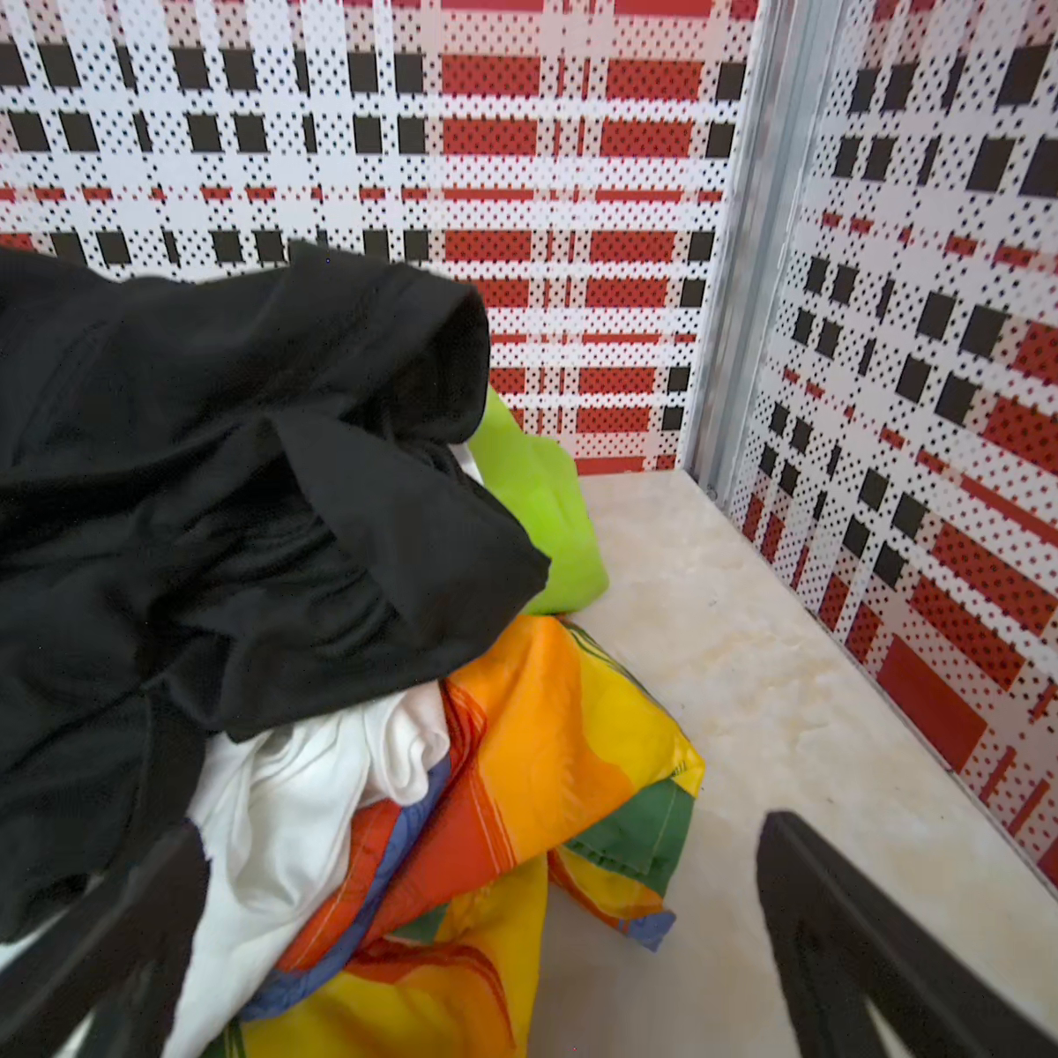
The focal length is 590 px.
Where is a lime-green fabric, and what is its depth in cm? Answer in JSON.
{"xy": [527, 468], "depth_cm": 29.2}
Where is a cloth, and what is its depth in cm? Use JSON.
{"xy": [204, 541], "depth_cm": 15.5}
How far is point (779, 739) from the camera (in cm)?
28.6
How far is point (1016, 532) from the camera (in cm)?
28.7
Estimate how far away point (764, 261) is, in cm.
44.6
